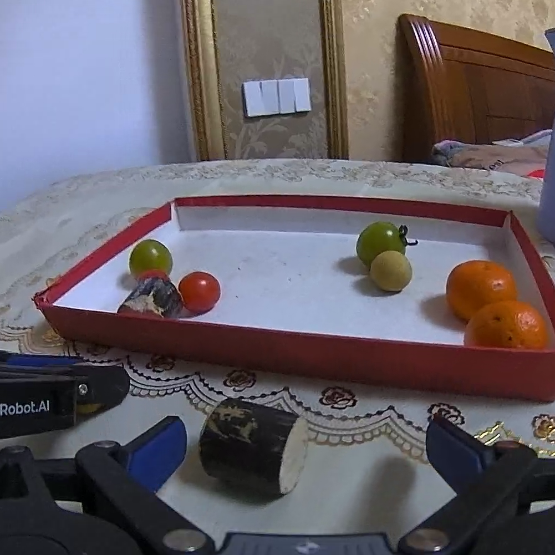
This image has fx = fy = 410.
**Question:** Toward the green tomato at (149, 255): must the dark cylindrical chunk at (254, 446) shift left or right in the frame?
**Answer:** left

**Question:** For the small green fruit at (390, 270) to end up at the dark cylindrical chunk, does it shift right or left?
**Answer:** left

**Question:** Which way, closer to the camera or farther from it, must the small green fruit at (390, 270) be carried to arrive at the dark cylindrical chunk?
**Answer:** closer

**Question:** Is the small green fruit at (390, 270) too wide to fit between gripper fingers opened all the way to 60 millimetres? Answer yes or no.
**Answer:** No

